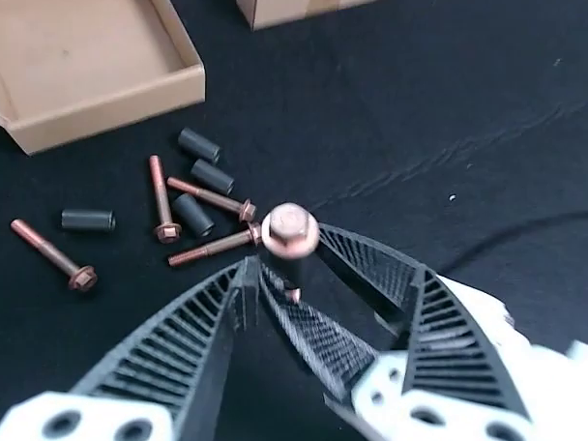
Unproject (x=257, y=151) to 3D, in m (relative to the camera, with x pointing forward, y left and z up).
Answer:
(0.397, 0.033, 0.063)

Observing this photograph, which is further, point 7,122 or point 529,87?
point 529,87

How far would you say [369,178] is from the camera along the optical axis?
40.2cm

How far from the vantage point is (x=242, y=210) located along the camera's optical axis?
35.8 cm

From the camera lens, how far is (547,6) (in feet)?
1.774

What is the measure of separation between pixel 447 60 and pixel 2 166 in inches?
17.34

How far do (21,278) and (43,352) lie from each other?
5.9 cm

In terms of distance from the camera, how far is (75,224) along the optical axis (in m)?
0.336

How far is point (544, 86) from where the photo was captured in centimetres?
48.1

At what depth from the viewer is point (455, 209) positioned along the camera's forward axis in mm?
403

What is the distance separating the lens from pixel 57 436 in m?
0.074

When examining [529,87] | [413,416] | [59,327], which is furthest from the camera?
[529,87]

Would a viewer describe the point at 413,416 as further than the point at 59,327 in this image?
No

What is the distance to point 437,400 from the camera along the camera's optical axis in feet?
0.256

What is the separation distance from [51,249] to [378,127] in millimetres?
304

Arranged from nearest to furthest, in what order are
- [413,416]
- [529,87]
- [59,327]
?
1. [413,416]
2. [59,327]
3. [529,87]

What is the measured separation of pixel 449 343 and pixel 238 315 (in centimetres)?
5.9

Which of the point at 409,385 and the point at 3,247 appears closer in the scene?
the point at 409,385

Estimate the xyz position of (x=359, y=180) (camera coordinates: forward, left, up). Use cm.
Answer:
(40.0, -6.0, 3.7)

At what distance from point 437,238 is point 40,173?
0.341 m

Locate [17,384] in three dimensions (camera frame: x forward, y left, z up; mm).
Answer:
(297, 190, -112)

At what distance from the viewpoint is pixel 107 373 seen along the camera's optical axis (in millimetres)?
88

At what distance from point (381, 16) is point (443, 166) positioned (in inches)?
7.62
